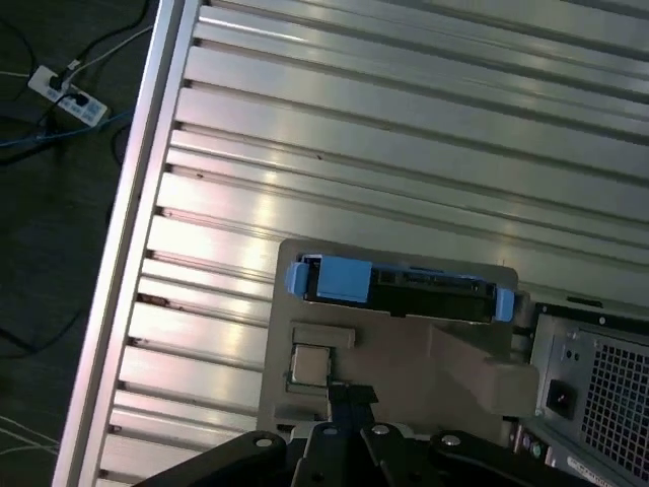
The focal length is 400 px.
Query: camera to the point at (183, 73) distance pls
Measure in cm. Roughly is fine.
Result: Approx. 37 cm
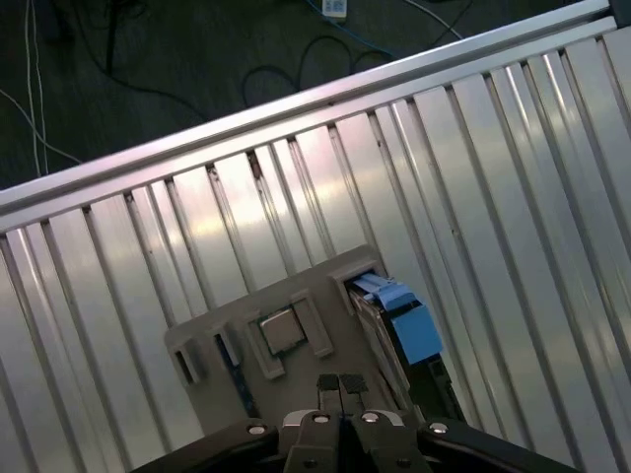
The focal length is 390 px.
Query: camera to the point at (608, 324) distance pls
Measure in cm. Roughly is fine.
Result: Approx. 37 cm
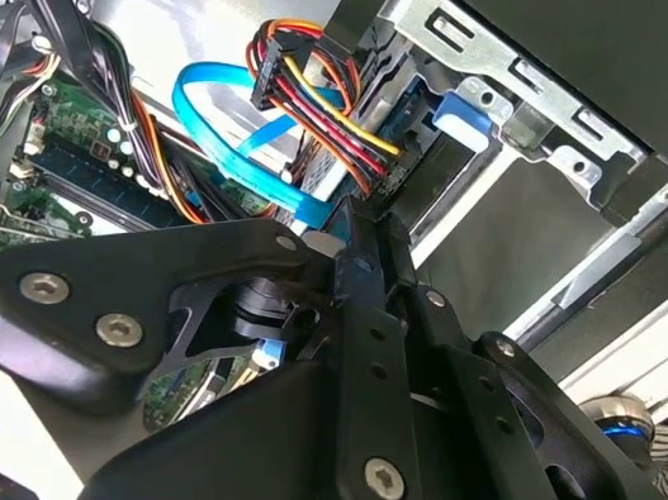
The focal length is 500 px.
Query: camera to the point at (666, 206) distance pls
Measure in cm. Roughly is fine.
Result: Approx. 14 cm
